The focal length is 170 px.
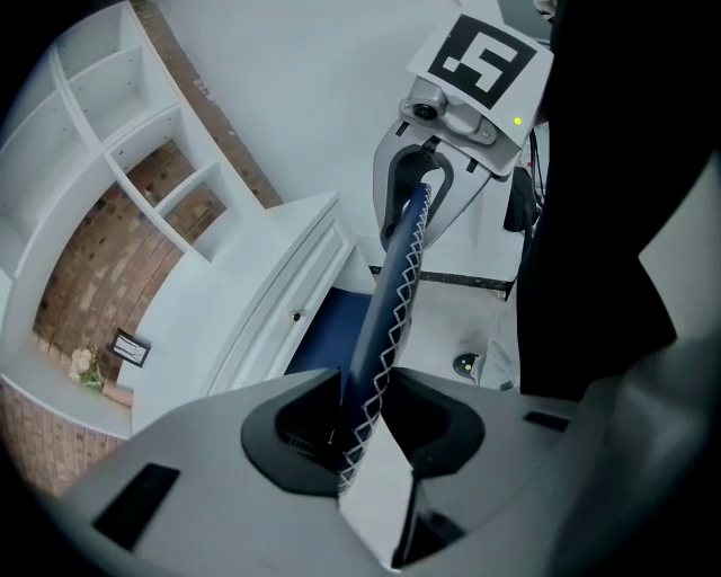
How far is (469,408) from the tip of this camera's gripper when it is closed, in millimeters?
69

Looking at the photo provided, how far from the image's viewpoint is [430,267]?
92.6 centimetres

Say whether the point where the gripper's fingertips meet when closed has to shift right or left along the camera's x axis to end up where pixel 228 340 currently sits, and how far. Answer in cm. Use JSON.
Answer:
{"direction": "left", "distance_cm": 22.1}

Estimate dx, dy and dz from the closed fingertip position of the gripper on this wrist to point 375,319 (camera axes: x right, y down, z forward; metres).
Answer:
(0.004, -0.031, 0.002)

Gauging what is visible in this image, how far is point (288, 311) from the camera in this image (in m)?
0.33

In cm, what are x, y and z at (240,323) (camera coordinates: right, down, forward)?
(-19.7, 6.4, 24.9)

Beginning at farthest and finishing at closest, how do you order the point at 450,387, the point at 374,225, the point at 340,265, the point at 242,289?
the point at 374,225
the point at 340,265
the point at 242,289
the point at 450,387

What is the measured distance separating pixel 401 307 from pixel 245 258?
410 mm

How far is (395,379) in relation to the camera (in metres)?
0.09

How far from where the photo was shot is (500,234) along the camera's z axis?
57.2 cm

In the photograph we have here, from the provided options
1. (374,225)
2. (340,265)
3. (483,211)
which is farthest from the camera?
(374,225)

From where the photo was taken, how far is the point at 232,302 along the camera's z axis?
11.09 inches

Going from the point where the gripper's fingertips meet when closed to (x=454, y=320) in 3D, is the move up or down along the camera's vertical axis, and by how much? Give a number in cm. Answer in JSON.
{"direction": "down", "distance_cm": 13.1}

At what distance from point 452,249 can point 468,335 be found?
43.9cm

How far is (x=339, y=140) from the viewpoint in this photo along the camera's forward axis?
0.54m

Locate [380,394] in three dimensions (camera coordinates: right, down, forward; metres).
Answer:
(0.013, 0.064, 0.090)

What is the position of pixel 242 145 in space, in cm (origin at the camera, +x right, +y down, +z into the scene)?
(-61.2, -74.4, 64.2)

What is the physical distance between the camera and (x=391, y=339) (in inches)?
4.05

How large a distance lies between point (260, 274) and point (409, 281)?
0.937 ft

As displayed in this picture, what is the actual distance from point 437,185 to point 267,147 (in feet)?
2.67

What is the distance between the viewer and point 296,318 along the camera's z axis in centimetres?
32.7

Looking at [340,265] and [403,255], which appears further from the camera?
[340,265]

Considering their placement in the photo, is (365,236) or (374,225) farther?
(365,236)

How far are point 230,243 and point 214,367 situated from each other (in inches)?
17.35

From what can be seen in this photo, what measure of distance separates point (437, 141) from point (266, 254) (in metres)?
0.35

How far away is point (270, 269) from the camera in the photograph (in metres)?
0.29

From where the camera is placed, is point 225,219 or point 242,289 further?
point 225,219
